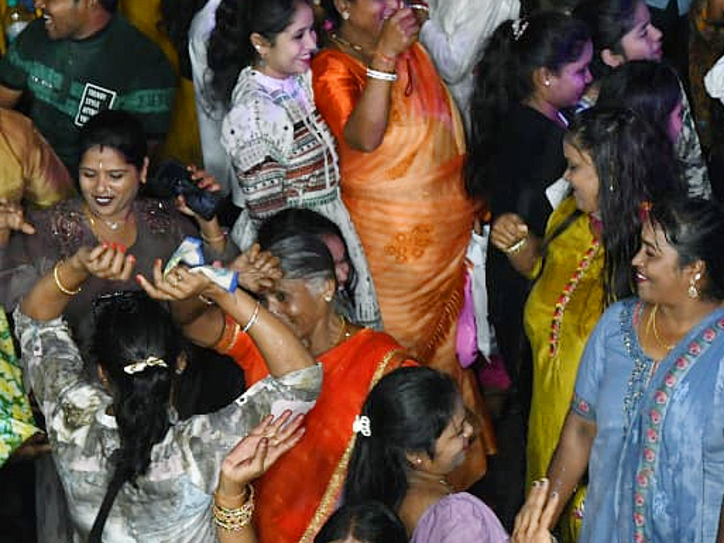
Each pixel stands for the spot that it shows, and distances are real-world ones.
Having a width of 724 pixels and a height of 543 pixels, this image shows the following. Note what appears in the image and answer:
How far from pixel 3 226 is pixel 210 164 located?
174 centimetres

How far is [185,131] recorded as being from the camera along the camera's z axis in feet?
26.3

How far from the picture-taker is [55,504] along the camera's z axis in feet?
18.5

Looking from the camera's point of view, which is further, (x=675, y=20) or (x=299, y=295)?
(x=675, y=20)

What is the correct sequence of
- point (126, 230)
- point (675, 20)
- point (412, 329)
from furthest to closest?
point (675, 20) → point (412, 329) → point (126, 230)

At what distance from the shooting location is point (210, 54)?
6993mm

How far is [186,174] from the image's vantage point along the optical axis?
615 cm

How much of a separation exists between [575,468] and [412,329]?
1.43 m

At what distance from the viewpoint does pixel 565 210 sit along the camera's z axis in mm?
5941

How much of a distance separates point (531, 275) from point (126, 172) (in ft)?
4.20

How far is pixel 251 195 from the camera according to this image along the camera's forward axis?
646 cm

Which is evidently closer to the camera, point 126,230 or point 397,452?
point 397,452

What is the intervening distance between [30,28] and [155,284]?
2.08m

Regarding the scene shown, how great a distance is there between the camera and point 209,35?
7191 millimetres

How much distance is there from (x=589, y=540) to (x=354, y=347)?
755 mm

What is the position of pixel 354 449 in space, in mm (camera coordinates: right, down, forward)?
(-16, 411, 5006)

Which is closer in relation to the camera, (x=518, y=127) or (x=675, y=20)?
(x=518, y=127)

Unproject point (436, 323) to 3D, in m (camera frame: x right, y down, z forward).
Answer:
(0.24, 0.16, 6.80)

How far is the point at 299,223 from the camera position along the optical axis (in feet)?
18.2

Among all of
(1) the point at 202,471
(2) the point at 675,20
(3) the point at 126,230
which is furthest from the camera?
(2) the point at 675,20

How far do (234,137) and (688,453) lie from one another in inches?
76.7

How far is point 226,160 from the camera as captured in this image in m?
7.34

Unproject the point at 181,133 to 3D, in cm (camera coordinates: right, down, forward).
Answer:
(-67, -51, 803)
